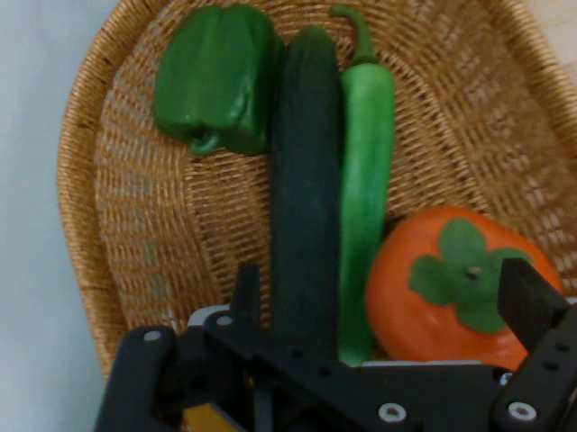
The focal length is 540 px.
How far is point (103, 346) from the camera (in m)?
0.274
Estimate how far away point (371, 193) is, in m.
0.293
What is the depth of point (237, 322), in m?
0.135
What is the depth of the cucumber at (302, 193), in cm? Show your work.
True size ≈ 3.4 cm
Opposite edges: (272, 193), (339, 193)
Apparent size = 339 − 272 = 67 px
Depth = focal length × true size / apparent size = 540 × 3.4 / 67 = 27.4 cm
